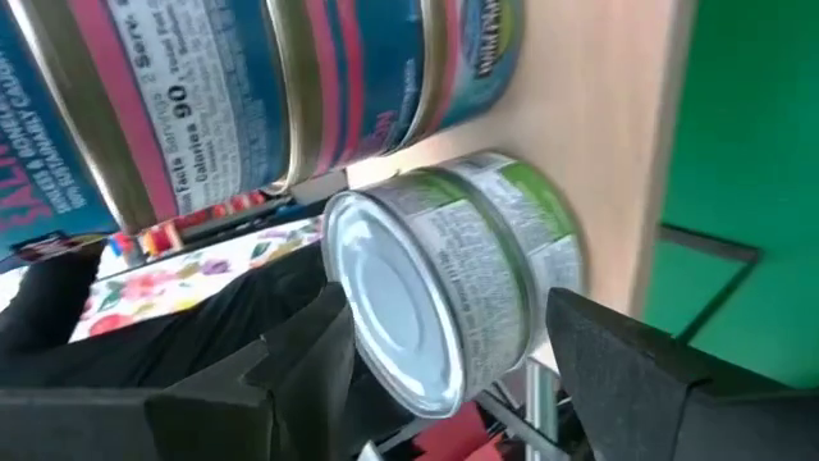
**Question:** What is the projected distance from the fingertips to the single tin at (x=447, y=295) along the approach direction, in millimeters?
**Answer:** Close to 10 mm.

